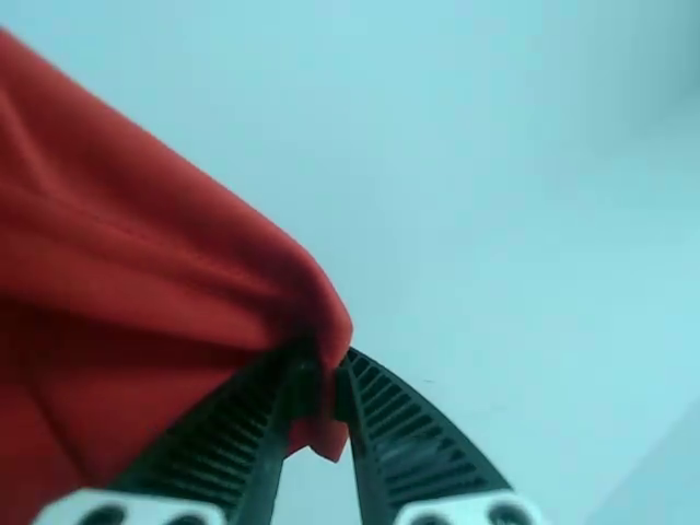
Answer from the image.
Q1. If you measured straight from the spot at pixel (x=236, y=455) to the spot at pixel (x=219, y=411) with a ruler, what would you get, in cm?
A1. 1.4 centimeters

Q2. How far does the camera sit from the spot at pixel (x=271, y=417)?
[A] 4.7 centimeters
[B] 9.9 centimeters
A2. [B] 9.9 centimeters

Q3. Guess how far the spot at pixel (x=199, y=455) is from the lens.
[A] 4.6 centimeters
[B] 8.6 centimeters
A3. [B] 8.6 centimeters

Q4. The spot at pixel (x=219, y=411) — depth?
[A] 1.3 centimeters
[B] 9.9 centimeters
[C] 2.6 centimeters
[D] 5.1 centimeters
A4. [B] 9.9 centimeters

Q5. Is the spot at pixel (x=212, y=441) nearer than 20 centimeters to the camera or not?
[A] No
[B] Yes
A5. [B] Yes

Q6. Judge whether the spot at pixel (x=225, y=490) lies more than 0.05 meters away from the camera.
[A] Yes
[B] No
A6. [A] Yes

